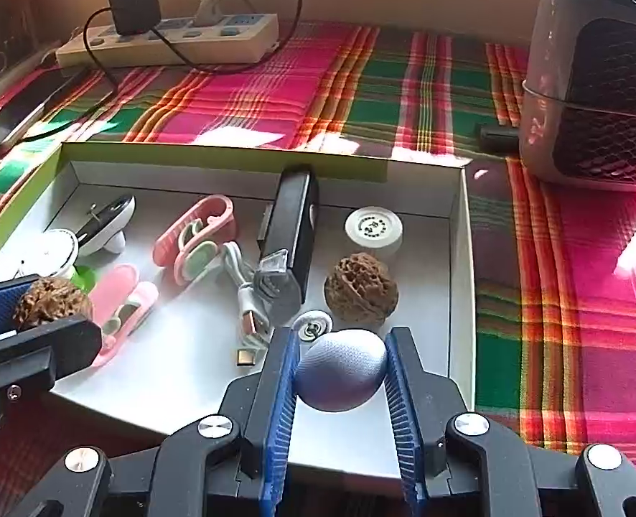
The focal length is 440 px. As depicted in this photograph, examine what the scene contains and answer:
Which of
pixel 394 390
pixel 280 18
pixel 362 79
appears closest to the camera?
pixel 394 390

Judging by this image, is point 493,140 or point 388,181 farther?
point 493,140

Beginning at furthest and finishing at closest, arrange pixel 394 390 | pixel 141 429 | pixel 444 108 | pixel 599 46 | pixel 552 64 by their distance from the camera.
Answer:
1. pixel 444 108
2. pixel 552 64
3. pixel 599 46
4. pixel 141 429
5. pixel 394 390

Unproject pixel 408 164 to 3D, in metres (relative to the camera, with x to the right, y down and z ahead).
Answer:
(0.043, -0.045, 0.207)

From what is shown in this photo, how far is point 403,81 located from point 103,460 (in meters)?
0.345

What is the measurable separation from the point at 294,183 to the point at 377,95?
157mm

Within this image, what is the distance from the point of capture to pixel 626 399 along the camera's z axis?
0.508 ft

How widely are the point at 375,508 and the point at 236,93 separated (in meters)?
0.301

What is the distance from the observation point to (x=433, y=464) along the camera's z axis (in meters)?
0.072

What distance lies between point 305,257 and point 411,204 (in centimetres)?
6.7

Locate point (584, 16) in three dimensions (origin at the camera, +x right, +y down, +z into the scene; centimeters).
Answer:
(13.2, -11.9, 16.5)

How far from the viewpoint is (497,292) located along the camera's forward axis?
198mm

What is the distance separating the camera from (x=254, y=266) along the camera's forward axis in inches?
8.42

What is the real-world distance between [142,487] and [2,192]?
0.994 ft

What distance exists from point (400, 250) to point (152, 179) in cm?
14.9

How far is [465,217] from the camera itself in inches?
7.26

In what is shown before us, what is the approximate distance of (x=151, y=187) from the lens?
0.252 meters

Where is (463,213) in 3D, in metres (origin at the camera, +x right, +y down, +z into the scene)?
(0.065, -0.020, 0.189)

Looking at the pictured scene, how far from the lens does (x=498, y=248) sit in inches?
8.53

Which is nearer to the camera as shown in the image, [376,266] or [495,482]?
[495,482]

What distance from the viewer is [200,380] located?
0.176 m

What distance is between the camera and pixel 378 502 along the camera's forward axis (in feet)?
0.461

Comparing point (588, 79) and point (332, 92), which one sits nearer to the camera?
point (588, 79)
